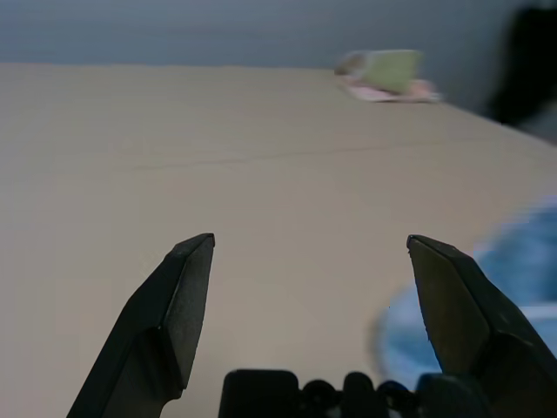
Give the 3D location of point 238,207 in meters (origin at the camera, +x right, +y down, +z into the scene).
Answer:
(-0.045, -0.003, 0.381)

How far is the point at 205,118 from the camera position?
1.971 feet

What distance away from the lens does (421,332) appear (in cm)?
24.7

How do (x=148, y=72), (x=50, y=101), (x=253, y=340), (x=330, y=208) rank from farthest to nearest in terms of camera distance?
1. (x=148, y=72)
2. (x=50, y=101)
3. (x=330, y=208)
4. (x=253, y=340)

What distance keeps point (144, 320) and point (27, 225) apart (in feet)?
1.030

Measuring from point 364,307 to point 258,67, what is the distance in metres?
0.917

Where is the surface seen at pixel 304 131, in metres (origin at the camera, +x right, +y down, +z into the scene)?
(0.044, -0.139, 0.605)

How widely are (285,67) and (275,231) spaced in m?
0.856

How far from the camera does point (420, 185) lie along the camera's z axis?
0.488 m

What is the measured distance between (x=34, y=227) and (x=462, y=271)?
350mm

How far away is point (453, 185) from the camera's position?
1.647ft

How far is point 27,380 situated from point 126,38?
34.25 inches

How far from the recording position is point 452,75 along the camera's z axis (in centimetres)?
139.5

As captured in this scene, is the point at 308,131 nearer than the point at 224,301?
No

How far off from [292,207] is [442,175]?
276mm

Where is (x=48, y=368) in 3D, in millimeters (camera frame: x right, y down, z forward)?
(-141, 97, 207)

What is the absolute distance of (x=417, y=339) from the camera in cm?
24.4

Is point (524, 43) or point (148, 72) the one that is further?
point (524, 43)

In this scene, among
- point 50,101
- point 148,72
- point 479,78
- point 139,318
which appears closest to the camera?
point 139,318

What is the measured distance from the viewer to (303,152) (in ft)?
1.733

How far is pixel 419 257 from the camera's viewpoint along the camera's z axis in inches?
4.50

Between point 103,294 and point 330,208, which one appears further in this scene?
point 330,208

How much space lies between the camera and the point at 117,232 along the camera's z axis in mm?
320
